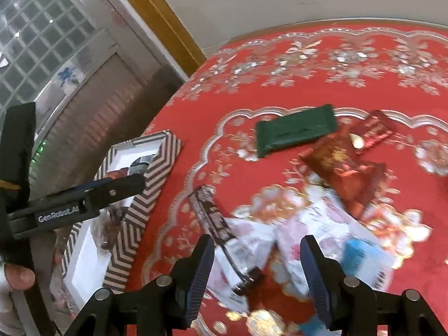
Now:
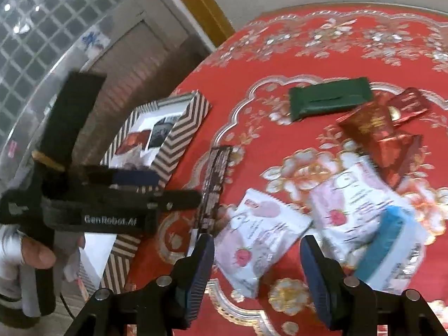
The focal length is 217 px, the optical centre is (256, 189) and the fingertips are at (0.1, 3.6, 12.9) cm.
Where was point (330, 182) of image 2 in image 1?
[295, 218]
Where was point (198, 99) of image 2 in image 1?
[170, 138]
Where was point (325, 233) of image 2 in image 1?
[289, 267]
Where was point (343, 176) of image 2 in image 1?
[307, 211]
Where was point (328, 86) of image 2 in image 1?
[293, 117]
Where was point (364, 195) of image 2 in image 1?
[327, 230]
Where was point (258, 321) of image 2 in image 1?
out of view
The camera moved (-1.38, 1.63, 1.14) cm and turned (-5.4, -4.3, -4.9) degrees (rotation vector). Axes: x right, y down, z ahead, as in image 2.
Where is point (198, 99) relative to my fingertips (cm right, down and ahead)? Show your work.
Match in image 1: (170, 138)
Lens distortion: too large to triangulate
Depth by eye ≈ 28.3 cm
Right of the camera ≈ -8.3 cm
Down from the camera ≈ -12.8 cm
Offset = (right, down, depth) − fingertips = (-8.3, -12.8, 28.3) − (0.1, 3.6, 12.9) = (-8.4, -16.4, 15.4) cm
If I closed now, would that point be between the fingertips? no
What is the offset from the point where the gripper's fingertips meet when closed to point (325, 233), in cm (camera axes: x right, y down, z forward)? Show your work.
Match in image 1: (289, 267)
Lens distortion: too large to triangulate
Depth by eye ≈ 13.3 cm
Right of the camera ≈ 4.5 cm
Down from the camera ≈ 2.8 cm
Offset = (right, down, depth) − fingertips = (4.5, 2.8, 13.3) − (0.1, 3.6, 12.9) = (4.4, -0.8, 0.4) cm
If I closed now, would that point be between the fingertips? maybe
